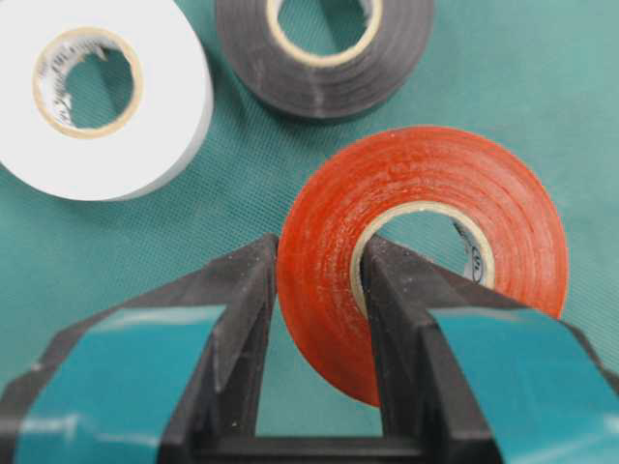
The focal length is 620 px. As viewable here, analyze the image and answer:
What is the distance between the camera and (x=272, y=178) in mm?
219

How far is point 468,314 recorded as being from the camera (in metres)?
0.093

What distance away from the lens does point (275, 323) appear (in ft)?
0.724

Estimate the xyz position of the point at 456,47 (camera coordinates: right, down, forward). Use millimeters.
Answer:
(55, -64, 217)

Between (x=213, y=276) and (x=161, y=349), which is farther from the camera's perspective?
(x=213, y=276)

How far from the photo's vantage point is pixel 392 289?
111 millimetres

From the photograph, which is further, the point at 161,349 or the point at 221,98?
the point at 221,98

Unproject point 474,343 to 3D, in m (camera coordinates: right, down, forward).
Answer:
(0.024, 0.016, 0.086)

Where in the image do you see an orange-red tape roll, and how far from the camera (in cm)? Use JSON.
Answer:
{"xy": [426, 222], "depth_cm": 21.9}

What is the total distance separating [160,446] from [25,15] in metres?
0.173

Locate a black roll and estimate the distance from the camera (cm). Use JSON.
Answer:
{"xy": [324, 49], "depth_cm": 21.7}

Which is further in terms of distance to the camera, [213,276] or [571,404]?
[213,276]

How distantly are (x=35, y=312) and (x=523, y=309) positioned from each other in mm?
181

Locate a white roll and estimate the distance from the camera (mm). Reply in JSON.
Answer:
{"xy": [92, 92], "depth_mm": 217}

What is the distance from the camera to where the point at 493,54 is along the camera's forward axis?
21.7cm

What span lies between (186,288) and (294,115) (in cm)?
10.2

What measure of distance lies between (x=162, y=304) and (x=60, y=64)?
13.6cm

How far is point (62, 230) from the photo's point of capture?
21.9cm

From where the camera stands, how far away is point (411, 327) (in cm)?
9.2

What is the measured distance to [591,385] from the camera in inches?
2.93
